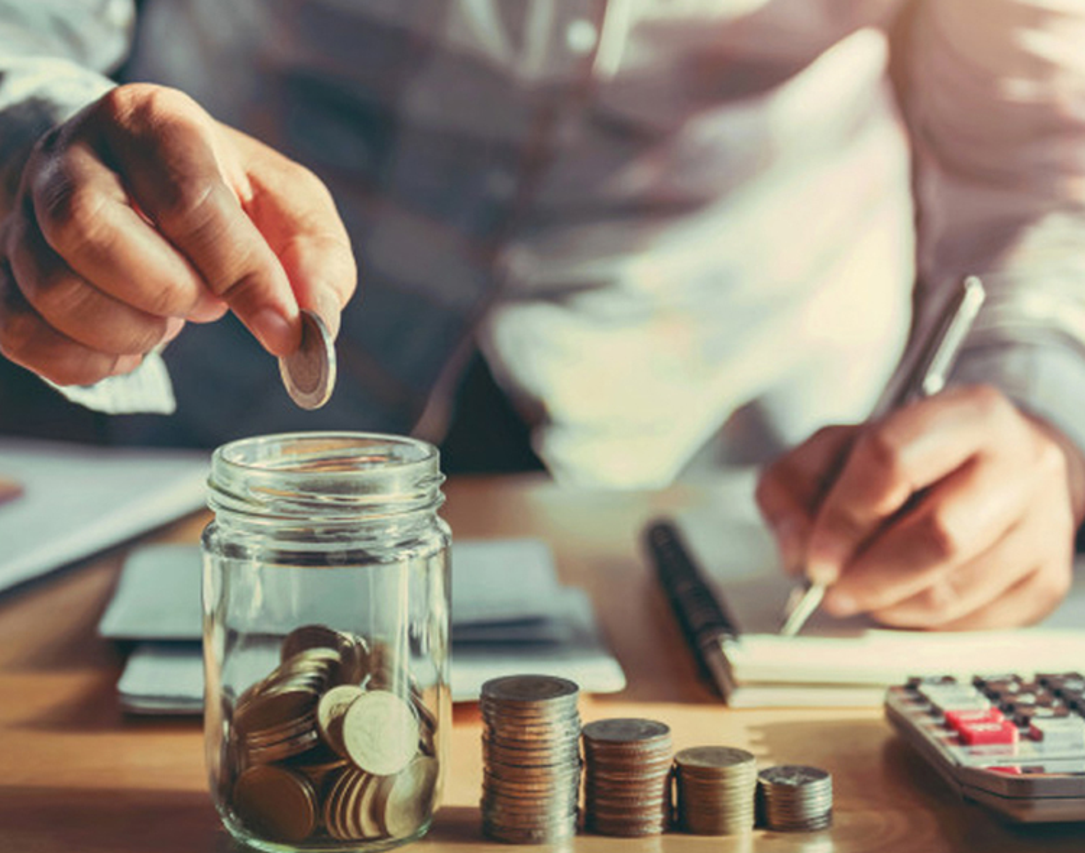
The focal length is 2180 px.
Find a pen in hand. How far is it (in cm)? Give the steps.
Pixel: (904, 392)
Edge pixels: (783, 635), (977, 279)
Span in the image = sqrt((977 - 783)**2 + (635 - 279)**2) = 405 px
Real span ~ 13.6 cm
Distance = focal length * real span / span in the image = 2180 * 13.6 / 405 = 73.2 cm
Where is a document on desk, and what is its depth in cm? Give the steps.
Pixel: (476, 622)
Edge pixels: (99, 626), (593, 622)
Span in the image = sqrt((593 - 99)**2 + (626 - 622)**2) = 494 px
Real span ~ 15.0 cm
Distance = focal length * real span / span in the image = 2180 * 15.0 / 494 = 66.2 cm
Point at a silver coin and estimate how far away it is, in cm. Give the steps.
Pixel: (310, 365)
Edge pixels: (307, 408), (314, 313)
Span in the image = sqrt((314 - 307)**2 + (408 - 313)**2) = 95 px
Real span ~ 2.5 cm
Distance = focal length * real span / span in the image = 2180 * 2.5 / 95 = 57.4 cm
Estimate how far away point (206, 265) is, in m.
0.567
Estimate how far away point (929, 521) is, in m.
0.681
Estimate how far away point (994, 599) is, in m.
0.692
